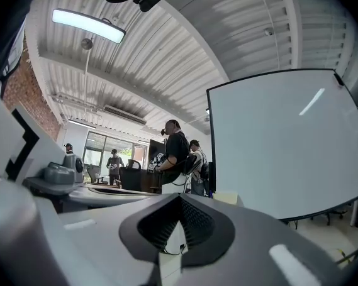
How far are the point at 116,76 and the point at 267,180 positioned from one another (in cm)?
275.7

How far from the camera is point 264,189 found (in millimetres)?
329

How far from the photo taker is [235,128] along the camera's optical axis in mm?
500

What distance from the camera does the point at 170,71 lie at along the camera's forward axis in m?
1.641

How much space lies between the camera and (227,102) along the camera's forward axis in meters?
0.572

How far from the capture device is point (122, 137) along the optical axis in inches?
178.74

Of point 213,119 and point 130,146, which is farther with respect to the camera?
point 130,146

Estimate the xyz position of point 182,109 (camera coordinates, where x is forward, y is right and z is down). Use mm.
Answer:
(2854, 93, -1032)

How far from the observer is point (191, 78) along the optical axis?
1.804 meters

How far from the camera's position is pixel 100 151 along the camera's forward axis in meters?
3.858

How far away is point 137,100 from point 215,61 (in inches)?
85.52

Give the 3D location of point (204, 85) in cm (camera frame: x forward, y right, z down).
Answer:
(195.5, 56.3, -131.4)

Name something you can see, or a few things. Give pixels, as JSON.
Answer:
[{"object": "whiteboard", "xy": [289, 146]}]

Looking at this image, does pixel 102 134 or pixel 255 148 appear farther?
pixel 102 134

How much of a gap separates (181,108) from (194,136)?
1.697 meters

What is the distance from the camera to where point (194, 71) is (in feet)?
5.322

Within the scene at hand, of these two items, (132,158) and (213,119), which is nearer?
(213,119)

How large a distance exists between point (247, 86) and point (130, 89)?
7.421ft
